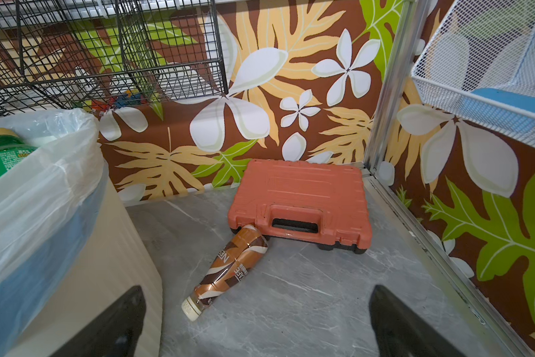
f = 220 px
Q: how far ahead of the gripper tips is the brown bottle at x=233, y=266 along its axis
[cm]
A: 19.8
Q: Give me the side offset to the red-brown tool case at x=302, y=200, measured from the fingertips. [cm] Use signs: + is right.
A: +9.8
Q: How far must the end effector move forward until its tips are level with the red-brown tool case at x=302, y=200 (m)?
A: 0.311
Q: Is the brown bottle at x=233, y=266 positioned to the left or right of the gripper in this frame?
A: left
